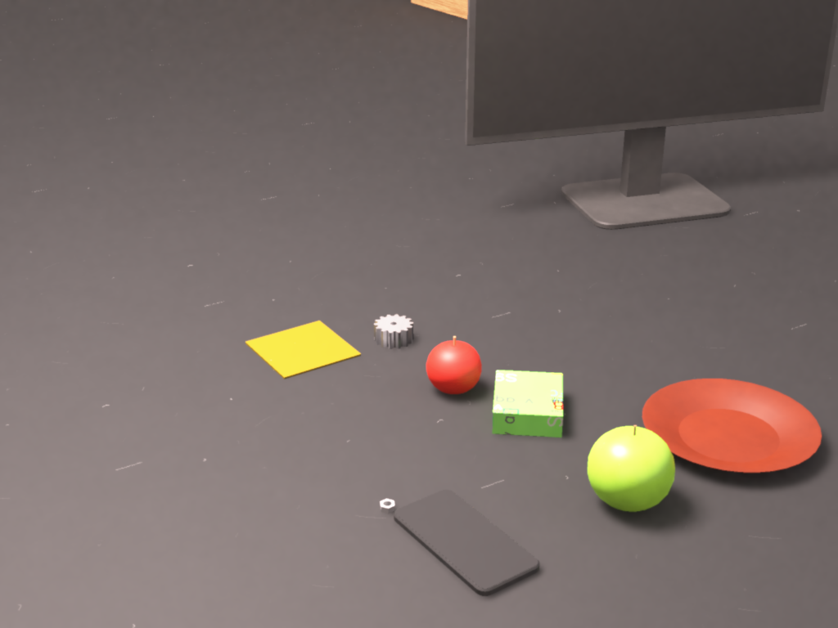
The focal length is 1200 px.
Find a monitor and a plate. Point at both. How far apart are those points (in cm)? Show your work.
Monitor: at (641, 83), depth ≈ 174.3 cm
Plate: at (732, 425), depth ≈ 126.9 cm
Difference across the image ≈ 45.1 cm
Depth difference = 174.3 - 126.9 = 47.4 cm
Total distance = √(difference across the image² + depth difference²) = √(45.1² + 47.4²) = 65.4 cm
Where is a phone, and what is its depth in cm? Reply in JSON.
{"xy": [466, 542], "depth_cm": 108.7}
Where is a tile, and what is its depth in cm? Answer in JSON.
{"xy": [302, 349], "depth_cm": 141.9}
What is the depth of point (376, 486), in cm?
117.8
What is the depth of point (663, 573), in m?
1.061
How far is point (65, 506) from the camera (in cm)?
114.8
